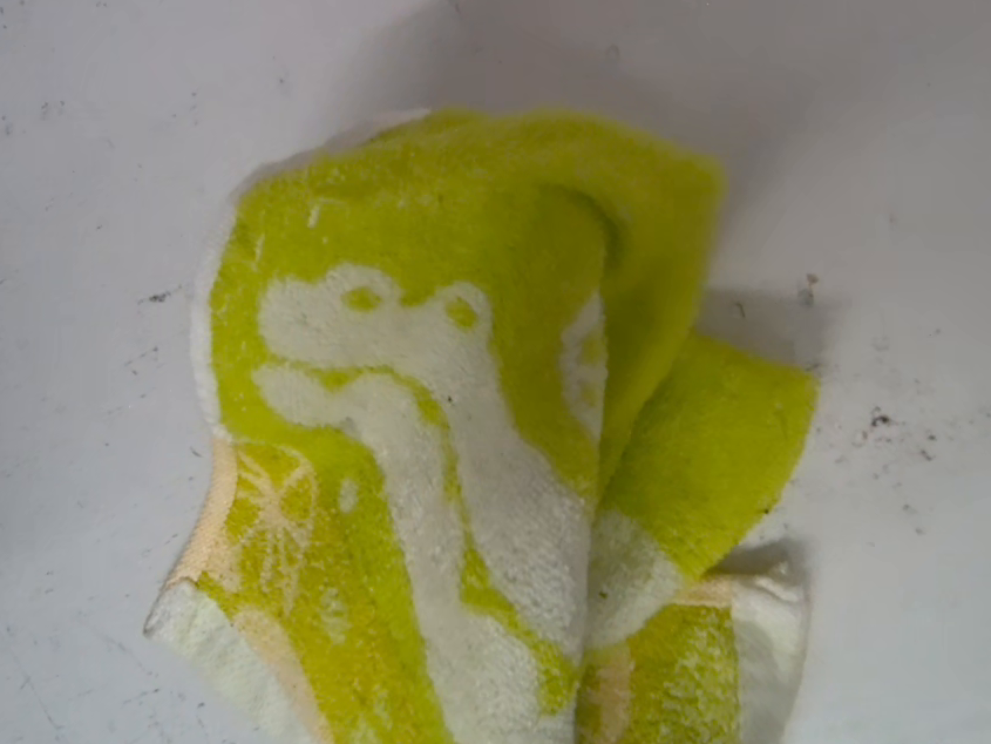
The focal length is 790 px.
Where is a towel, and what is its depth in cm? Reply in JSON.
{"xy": [494, 459], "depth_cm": 14.5}
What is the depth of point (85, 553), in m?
0.247
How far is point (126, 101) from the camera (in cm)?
24.9
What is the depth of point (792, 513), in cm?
19.7
